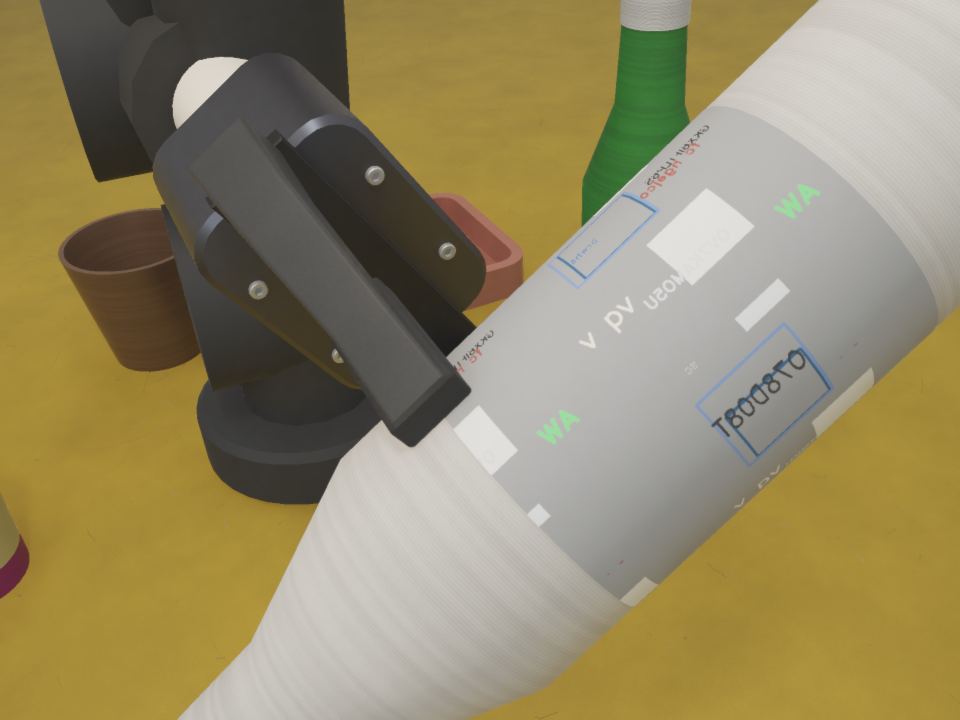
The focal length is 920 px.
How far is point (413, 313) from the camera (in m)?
0.261
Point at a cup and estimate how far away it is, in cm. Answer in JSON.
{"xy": [132, 297], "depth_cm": 53.3}
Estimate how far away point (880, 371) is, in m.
0.163
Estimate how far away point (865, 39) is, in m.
0.154
